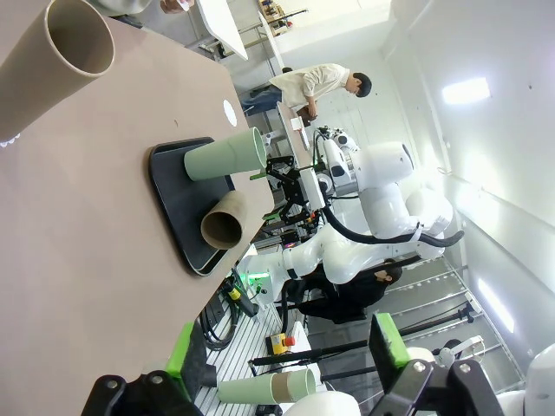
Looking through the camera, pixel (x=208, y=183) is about 73cm away.
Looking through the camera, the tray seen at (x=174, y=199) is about 57cm away.
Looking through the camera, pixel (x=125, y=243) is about 41cm away.
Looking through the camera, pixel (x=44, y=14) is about 15cm away.
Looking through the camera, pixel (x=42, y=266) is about 27cm away.
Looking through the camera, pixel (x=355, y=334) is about 375cm away.
